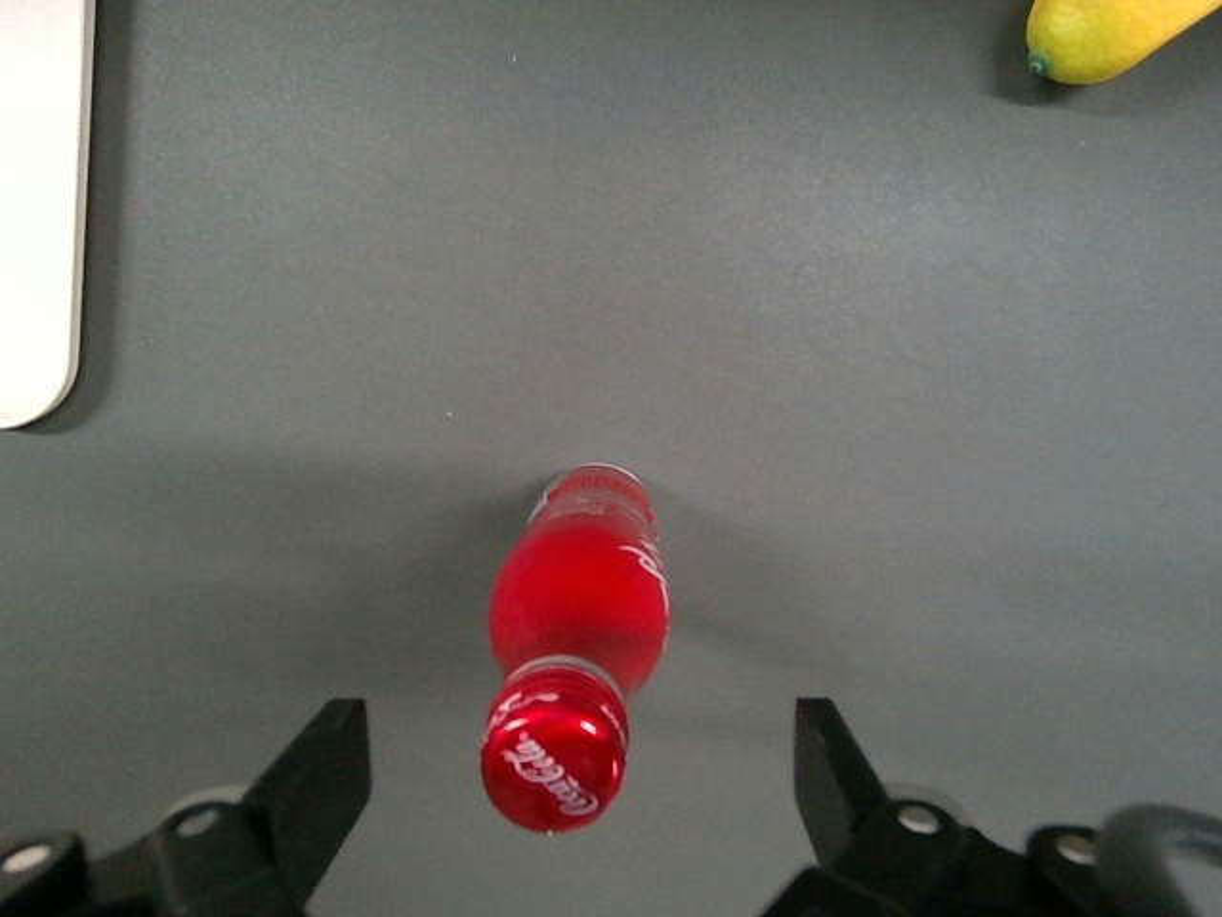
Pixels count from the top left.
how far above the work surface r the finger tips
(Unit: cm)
16.5 centimeters
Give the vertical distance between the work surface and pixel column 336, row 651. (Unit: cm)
0.0 centimeters
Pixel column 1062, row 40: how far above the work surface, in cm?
2.7 centimeters
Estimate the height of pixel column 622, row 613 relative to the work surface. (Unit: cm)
13.9 centimeters
